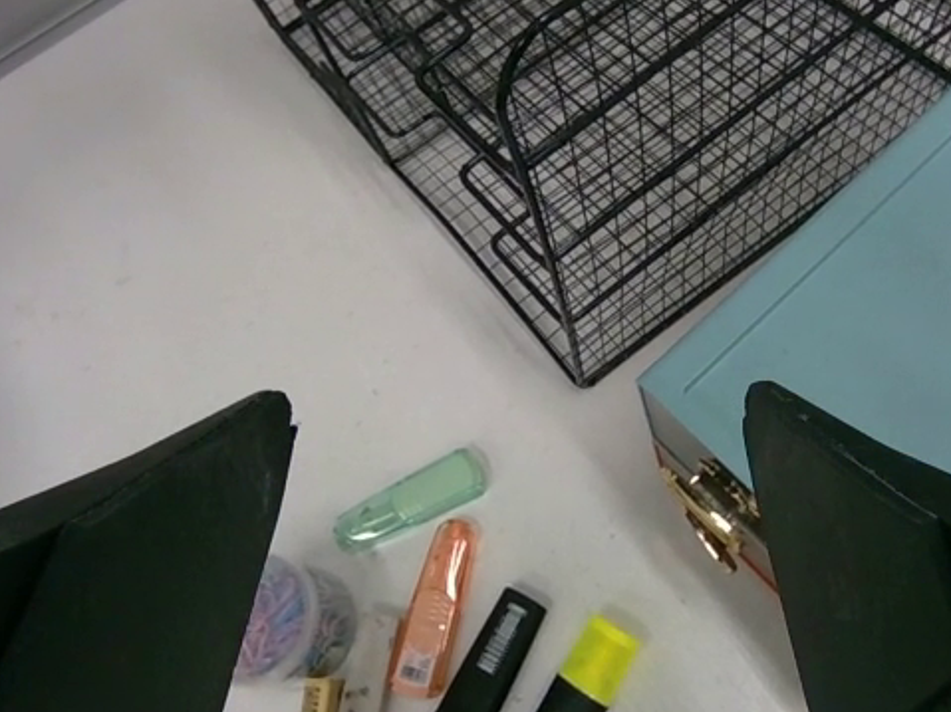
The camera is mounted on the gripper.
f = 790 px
Input: To keep the orange tube at (431, 609) from colliding with the yellow highlighter at (576, 693), which sideways direction in the image should it not be moved, left or right?
Output: Right
Input: If you slide a card upward over the picture from the bottom, which of the orange tube at (431, 609) or the green tube at (407, 500) disappears sooner?
Output: The orange tube
Input: If a vertical line swept across the image from left to right, which would it hit last: the green tube at (407, 500) or the yellow highlighter at (576, 693)?
Output: The yellow highlighter
Input: When handing tools across in bottom-to-top image order, which of the green tube at (407, 500) or the purple highlighter at (481, 679) passes over last?
Output: The green tube
